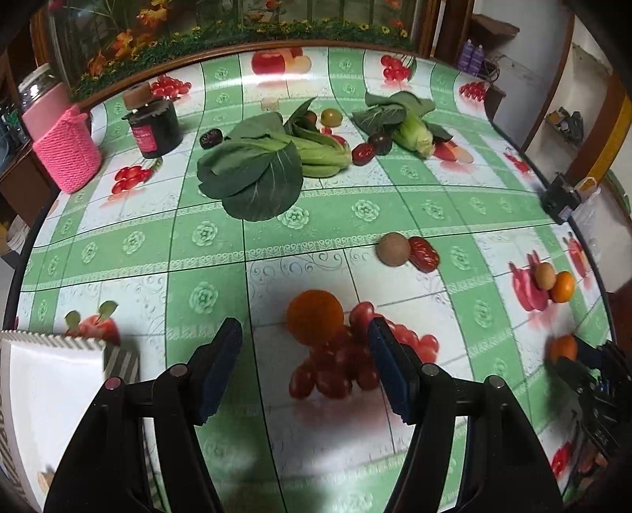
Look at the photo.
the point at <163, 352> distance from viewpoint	0.13 metres
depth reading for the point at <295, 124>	0.21 metres
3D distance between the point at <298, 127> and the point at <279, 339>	0.18 metres
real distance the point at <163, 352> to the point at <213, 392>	0.08 metres
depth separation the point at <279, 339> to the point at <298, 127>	0.07 metres
